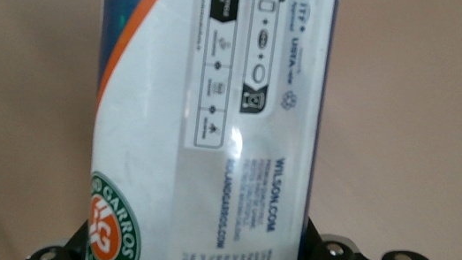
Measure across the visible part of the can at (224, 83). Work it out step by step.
True span ≈ 6.5 cm
Endpoints: (99, 76), (322, 90)
Span in the image = √((322 − 99)² + (90 − 76)²) = 223 px
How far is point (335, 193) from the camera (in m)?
0.242
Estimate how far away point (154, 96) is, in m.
0.091
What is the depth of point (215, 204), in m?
0.093
